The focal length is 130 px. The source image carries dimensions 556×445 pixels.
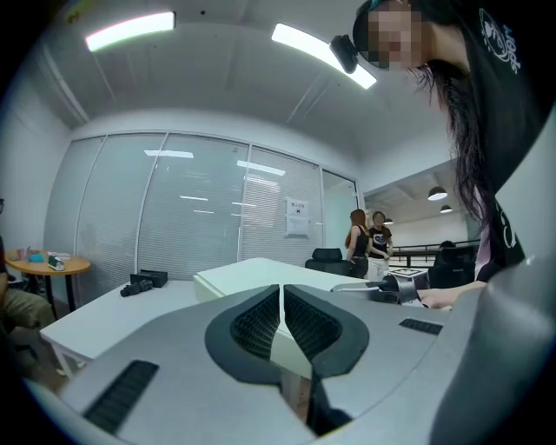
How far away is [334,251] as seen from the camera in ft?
4.347

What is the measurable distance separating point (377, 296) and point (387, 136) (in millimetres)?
2629

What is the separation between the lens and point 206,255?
1124 mm

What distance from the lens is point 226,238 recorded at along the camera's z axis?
1214 mm

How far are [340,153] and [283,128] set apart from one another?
3.536ft

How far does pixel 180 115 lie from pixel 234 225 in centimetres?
156.1

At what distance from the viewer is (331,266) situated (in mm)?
1245

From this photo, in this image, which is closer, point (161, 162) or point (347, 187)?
point (161, 162)

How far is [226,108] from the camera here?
135.1 centimetres

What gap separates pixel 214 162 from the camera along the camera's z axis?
4.118ft

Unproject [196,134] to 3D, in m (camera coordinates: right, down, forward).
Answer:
(-0.921, -0.995, 1.178)

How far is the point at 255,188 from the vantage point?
1.390 metres

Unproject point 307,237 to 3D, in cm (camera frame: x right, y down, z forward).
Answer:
(34.7, 18.9, 155.5)

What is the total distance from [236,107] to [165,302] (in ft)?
7.168

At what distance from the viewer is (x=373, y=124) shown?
5.644ft

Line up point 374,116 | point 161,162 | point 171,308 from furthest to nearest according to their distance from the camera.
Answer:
1. point 374,116
2. point 161,162
3. point 171,308

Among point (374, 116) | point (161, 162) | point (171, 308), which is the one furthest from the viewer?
point (374, 116)

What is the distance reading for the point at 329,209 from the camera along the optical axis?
1.765m

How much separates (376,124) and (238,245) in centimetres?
292.5

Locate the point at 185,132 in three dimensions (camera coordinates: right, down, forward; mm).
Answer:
(-1050, -1016, 1128)

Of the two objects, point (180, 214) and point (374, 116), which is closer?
point (180, 214)

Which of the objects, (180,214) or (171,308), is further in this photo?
(180,214)

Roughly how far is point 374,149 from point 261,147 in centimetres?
192.2
